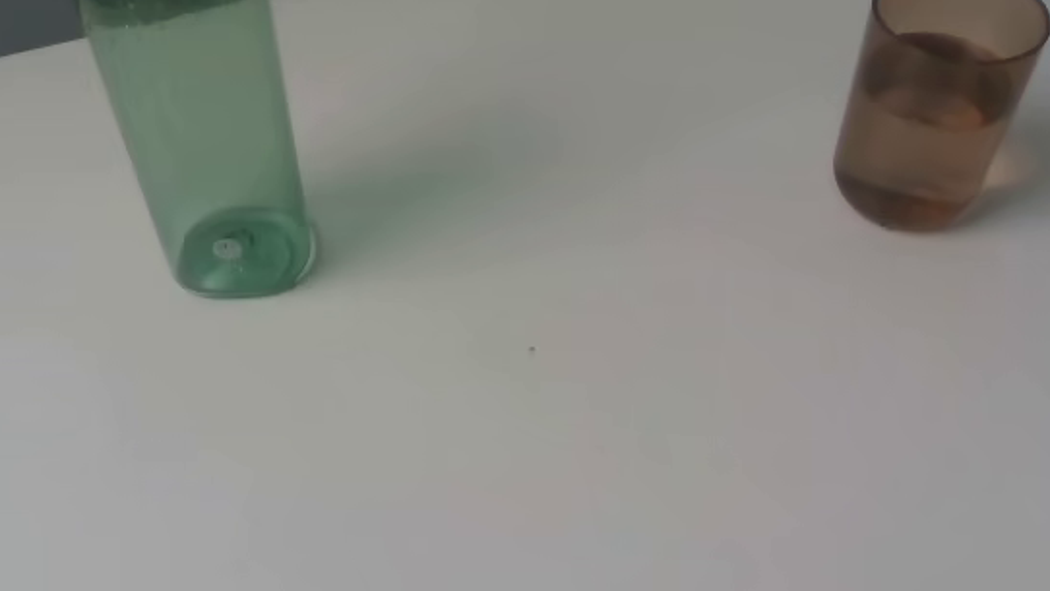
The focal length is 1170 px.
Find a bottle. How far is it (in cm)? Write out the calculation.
Position in the image: (198, 111)
Edge pixels: (114, 116), (284, 84)
Apparent span = sqrt((284 - 114)**2 + (116 - 84)**2) = 173 px
Physical span ~ 6.4 cm
Depth = focal length * physical span / apparent span = 1170 * 6.4 / 173 = 43.3 cm
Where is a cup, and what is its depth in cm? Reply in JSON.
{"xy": [942, 101], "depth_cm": 46.8}
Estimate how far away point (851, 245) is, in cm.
52.4
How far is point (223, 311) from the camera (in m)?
0.516
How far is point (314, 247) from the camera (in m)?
0.531
